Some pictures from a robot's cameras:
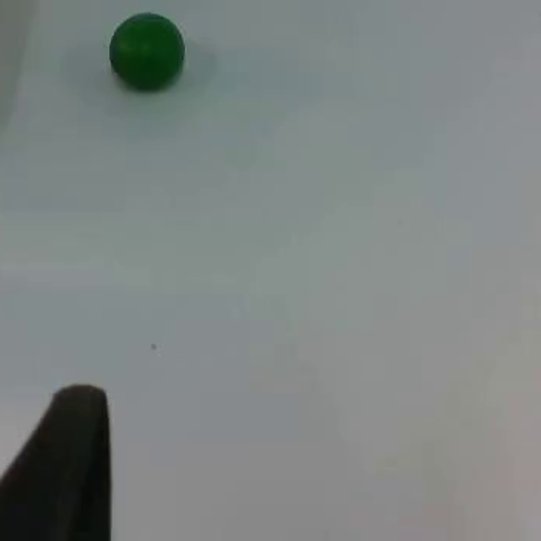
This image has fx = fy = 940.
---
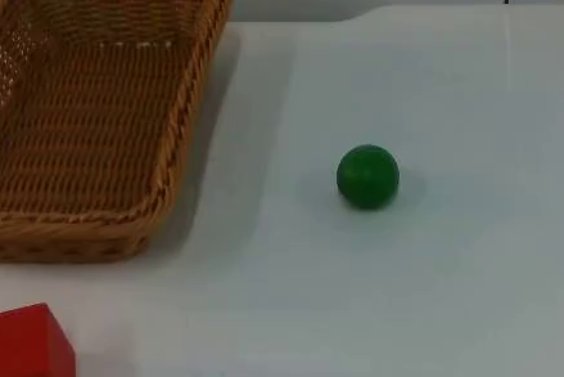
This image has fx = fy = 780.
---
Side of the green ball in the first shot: left.
